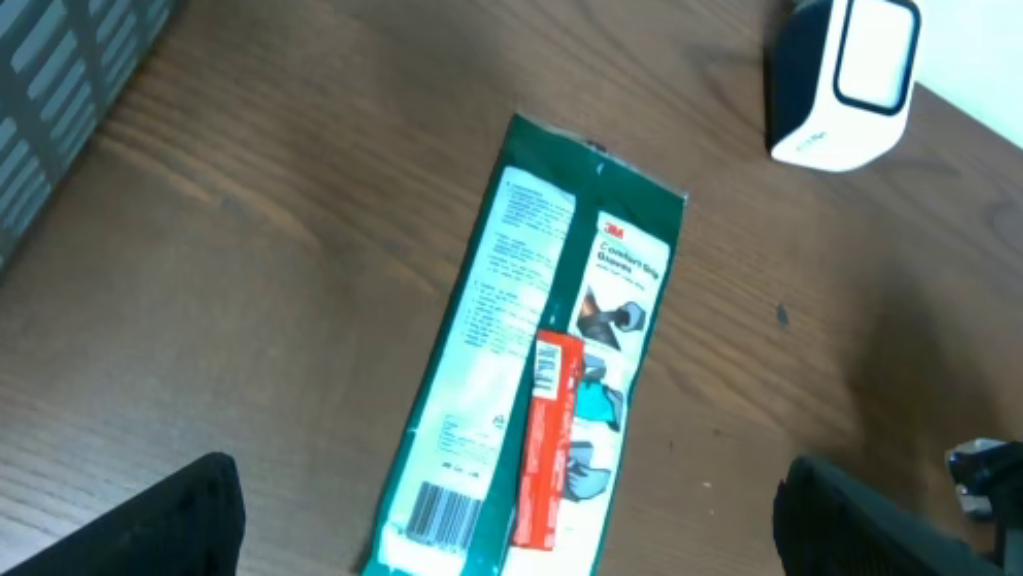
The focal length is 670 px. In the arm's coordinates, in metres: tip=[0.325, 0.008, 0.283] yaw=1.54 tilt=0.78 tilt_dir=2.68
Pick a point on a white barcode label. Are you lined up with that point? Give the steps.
White barcode label: at (446, 510)
Spot straight below the gripper: (291, 435)
Offset right in the image: about 0.084 m
Offset up in the image: about -0.040 m
Image right, in the arm's axes = (cos(yaw), sin(yaw)) = (cos(1.54), sin(1.54)) = (0.031, 1.000)
Image up, in the arm's axes = (-sin(yaw), cos(yaw)) = (-1.000, 0.031)
Move = offset right * image right + offset up * image up = 0.084 * (0.031, 1.000) + (-0.040) * (-1.000, 0.031) = (0.043, 0.083) m
New position = tip + move = (0.325, 0.008) + (0.043, 0.083) = (0.368, 0.091) m
Length of the move = sqrt(0.043^2 + 0.083^2) = 0.093 m
Lined up (within 0.02 m)? 0.093 >= 0.02, so no
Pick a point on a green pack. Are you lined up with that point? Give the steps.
Green pack: at (578, 224)
Spot straight below the gripper: (291, 435)
Offset right in the image: about 0.167 m
Offset up in the image: about 0.132 m
Image right, in the arm's axes = (cos(yaw), sin(yaw)) = (cos(1.54), sin(1.54)) = (0.031, 1.000)
Image up, in the arm's axes = (-sin(yaw), cos(yaw)) = (-1.000, 0.031)
Move = offset right * image right + offset up * image up = 0.167 * (0.031, 1.000) + 0.132 * (-1.000, 0.031) = (-0.127, 0.171) m
New position = tip + move = (0.325, 0.008) + (-0.127, 0.171) = (0.198, 0.179) m
Length of the move = sqrt((-0.127)^2 + 0.171^2) = 0.213 m
Lined up (within 0.02 m)? 0.213 >= 0.02, so no
